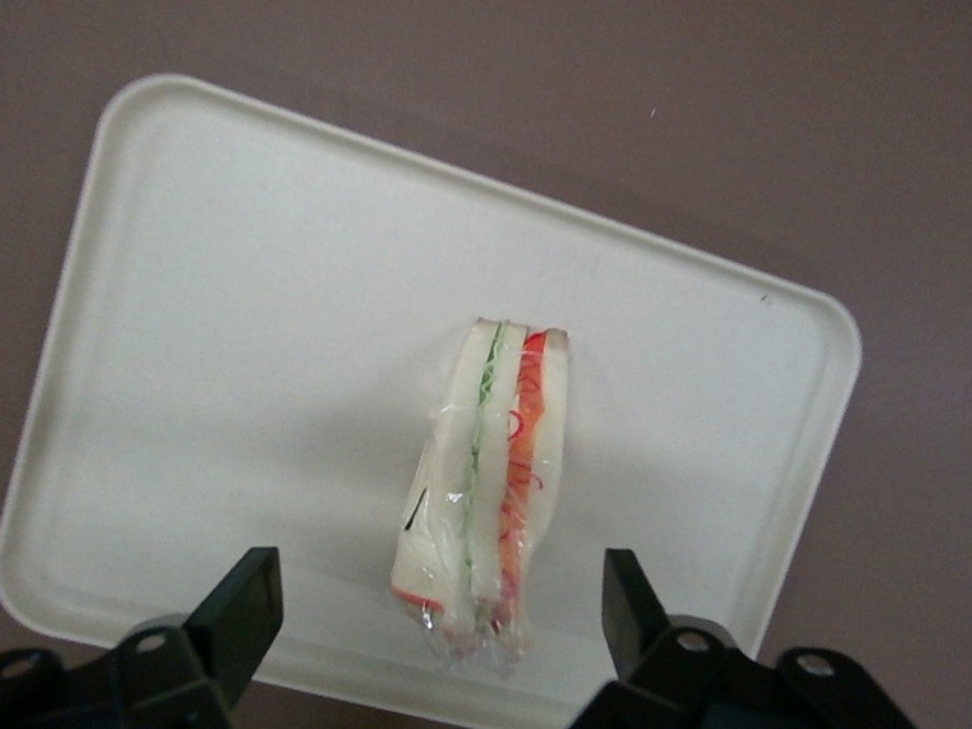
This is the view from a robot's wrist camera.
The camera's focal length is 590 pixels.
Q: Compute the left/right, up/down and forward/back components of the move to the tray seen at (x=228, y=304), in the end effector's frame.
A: 11.0cm to the left, 6.4cm up, 12.6cm forward
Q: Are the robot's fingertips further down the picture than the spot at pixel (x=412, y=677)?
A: No
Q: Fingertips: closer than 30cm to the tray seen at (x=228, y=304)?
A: Yes
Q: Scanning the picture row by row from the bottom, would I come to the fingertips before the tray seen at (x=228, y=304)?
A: Yes
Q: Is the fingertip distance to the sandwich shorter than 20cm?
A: Yes
